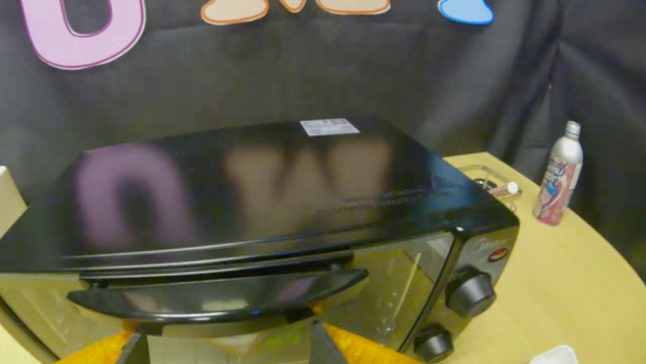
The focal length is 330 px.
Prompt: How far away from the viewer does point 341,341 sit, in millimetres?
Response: about 123 millimetres

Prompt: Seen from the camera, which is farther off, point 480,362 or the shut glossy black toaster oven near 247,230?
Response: point 480,362

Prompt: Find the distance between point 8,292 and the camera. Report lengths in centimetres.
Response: about 11.3 centimetres

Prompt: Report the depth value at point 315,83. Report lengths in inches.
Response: about 23.9 inches

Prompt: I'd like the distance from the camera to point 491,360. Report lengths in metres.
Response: about 0.271 metres

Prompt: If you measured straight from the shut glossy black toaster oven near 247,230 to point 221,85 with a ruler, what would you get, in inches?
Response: about 19.0 inches

